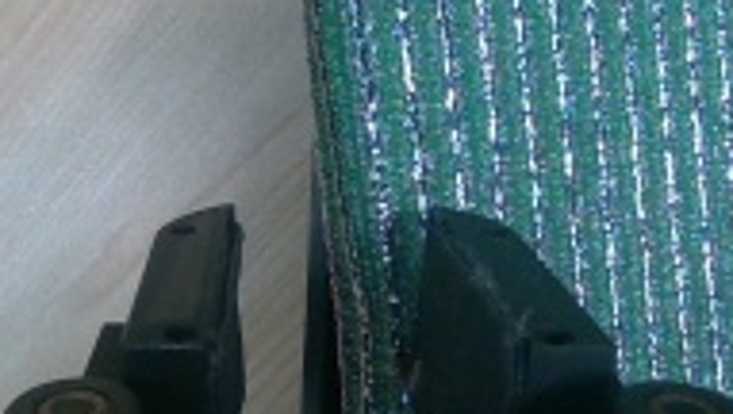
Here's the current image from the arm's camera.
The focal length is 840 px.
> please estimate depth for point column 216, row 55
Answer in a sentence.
The camera is 0.165 m from point column 216, row 55.
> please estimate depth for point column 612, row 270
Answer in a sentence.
The camera is 0.121 m from point column 612, row 270.
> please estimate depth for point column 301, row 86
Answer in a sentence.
The camera is 0.164 m from point column 301, row 86.
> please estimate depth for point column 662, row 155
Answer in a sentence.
The camera is 0.123 m from point column 662, row 155.
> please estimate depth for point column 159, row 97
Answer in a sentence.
The camera is 0.165 m from point column 159, row 97.
